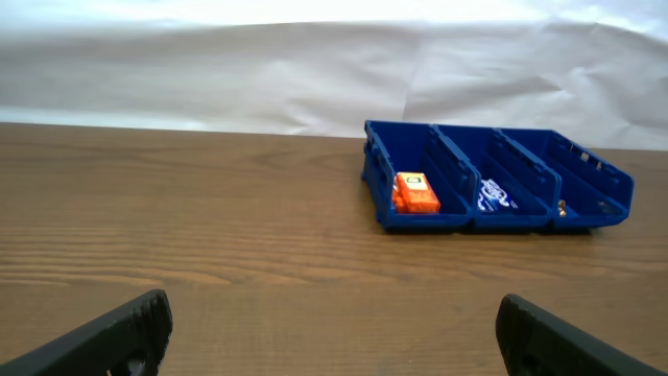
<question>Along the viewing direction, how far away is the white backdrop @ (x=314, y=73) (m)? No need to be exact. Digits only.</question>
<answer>0.56</answer>
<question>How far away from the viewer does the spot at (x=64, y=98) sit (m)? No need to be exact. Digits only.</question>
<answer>0.56</answer>
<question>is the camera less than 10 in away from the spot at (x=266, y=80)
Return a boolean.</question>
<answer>false</answer>
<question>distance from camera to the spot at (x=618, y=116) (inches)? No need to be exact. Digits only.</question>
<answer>25</answer>
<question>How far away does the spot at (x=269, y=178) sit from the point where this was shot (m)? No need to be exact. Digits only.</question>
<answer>0.49</answer>
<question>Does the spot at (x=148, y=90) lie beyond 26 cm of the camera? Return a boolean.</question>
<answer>true</answer>
